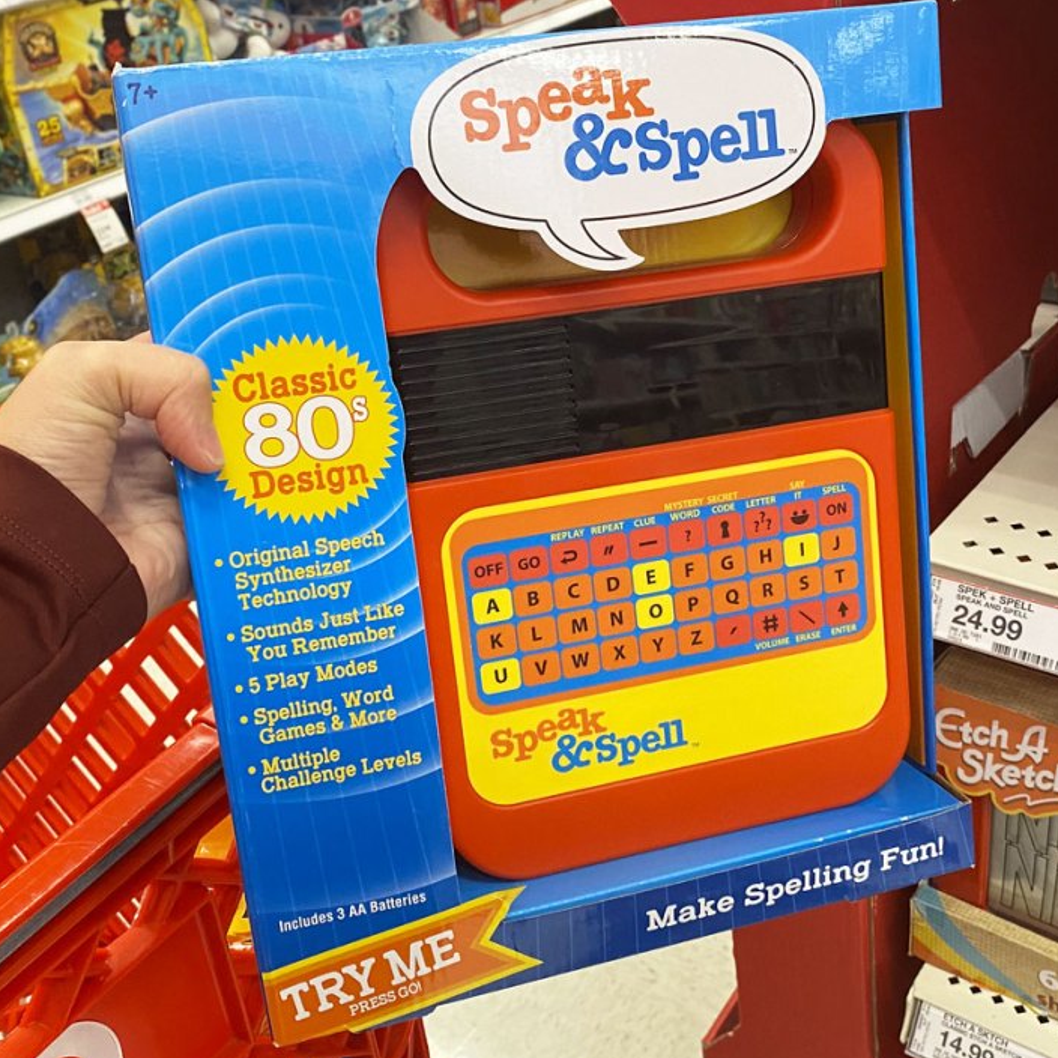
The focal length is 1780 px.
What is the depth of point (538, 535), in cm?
58.7
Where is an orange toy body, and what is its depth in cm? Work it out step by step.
Pixel: (657, 531)
Endpoints: (627, 851), (675, 229)
Span in pixels = √((675 − 627)² + (851 − 229)²) = 624 px
Real span ≈ 20.9 cm
Depth = focal length × real span ÷ span in pixels = 1780 × 20.9 ÷ 624 = 59.6 cm
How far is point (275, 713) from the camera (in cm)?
56.1
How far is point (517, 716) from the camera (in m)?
0.60
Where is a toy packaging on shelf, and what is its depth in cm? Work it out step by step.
Pixel: (549, 487)
Endpoints: (549, 971), (558, 41)
Span in pixels = √((558 − 549)² + (971 − 41)²) = 930 px
Real span ≈ 30.2 cm
Depth = focal length × real span ÷ span in pixels = 1780 × 30.2 ÷ 930 = 57.8 cm
